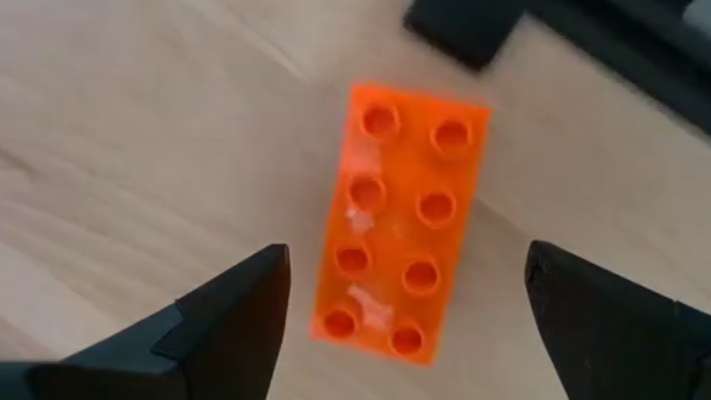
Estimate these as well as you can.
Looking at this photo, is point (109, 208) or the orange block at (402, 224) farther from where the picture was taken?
I'd go with point (109, 208).

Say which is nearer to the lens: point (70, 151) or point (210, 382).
It looks like point (210, 382) is nearer.

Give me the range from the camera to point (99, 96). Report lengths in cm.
The depth is 14.0 centimeters.

